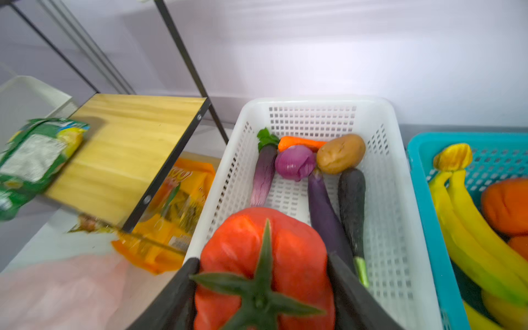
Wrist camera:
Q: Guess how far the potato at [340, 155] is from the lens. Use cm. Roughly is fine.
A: Roughly 32 cm.
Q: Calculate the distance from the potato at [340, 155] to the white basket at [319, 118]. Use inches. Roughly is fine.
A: I get 3 in.
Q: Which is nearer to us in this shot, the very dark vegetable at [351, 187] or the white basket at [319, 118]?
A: The very dark vegetable is in front.
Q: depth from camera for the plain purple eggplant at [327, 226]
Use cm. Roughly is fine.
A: The plain purple eggplant at [327, 226] sits about 27 cm away.
